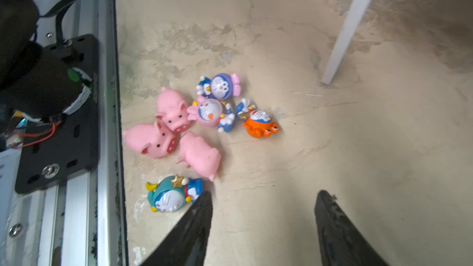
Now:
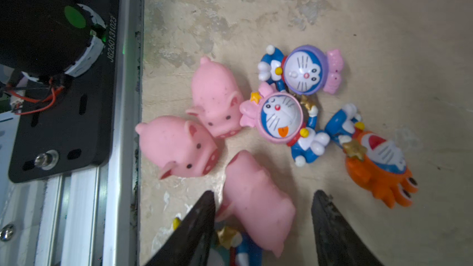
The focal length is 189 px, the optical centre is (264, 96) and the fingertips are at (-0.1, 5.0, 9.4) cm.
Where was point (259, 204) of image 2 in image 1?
[198, 149]
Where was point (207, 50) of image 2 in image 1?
[166, 85]
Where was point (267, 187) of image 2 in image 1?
[202, 142]
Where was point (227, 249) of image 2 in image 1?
[180, 187]
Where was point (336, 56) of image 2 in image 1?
[235, 76]
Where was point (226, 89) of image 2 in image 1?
[178, 101]
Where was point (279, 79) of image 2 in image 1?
[209, 94]
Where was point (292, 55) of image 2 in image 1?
[213, 79]
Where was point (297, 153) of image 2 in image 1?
[219, 127]
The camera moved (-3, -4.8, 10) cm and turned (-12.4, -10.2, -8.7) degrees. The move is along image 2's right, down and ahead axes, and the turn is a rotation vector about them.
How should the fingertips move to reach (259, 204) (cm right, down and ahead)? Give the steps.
In image 1: (198, 149)
Lens distortion: small
Without the rotation = (198, 149) rotated by (12.4, 10.2, 8.7) degrees = (232, 98)
Disparity in y = 98 - 204 = -106 px
Pixels from centre = 98 - 96 = 2 px
Depth = (focal length * move down - pixels from centre * move ahead) / disparity = (189 * (-4.8) - 2 * 10) / (-106) = (-907.2 - 20) / (-106) = -927.2 / (-106) = 8.7 cm
Right of the camera: about -0.3 cm
Down from the camera: about 4.7 cm
From the fingertips = (right, down, depth) - fingertips = (-0.3, 4.7, 8.7) - (-0.1, 5.0, 9.4) = (-0.2, -0.3, -0.7) cm
Is that point where the fingertips would close? yes
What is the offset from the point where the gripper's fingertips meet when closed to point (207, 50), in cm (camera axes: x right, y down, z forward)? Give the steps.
In image 1: (166, 85)
Lens distortion: small
Without the rotation = (166, 85) rotated by (12.4, 10.2, 8.7) degrees = (208, 33)
Disparity in y = 33 - 50 = -17 px
Pixels from centre = 33 - 96 = -63 px
Depth = (focal length * move down - pixels from centre * move ahead) / disparity = (189 * (-4.8) - (-63) * 10) / (-17) = (-907.2 - (-630)) / (-17) = -277.2 / (-17) = 16.3 cm
Right of the camera: about -4.9 cm
Down from the camera: about -3.7 cm
From the fingertips = (right, down, depth) - fingertips = (-4.9, -3.7, 16.3) - (-0.1, 5.0, 9.4) = (-4.8, -8.7, 6.9) cm
Is that point where the fingertips would close? no
